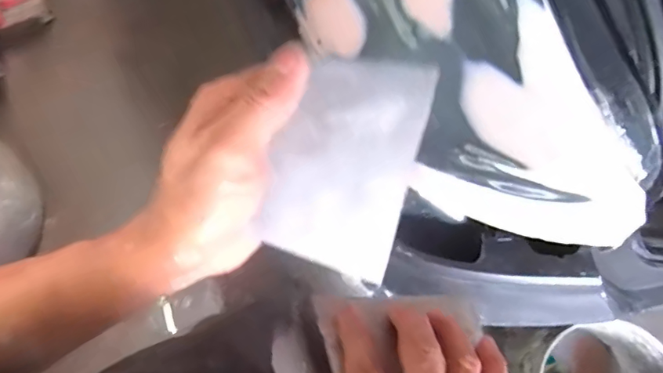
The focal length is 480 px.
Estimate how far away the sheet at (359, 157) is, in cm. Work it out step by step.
Opposite edges: (369, 60), (313, 261)
Actual span: about 11.7 cm
Span in the image = sqrt((369 - 313)^2 + (261 - 60)^2) = 209 px
Depth = focal length * actual span / span in the image = 480 * 11.7 / 209 = 26.9 cm
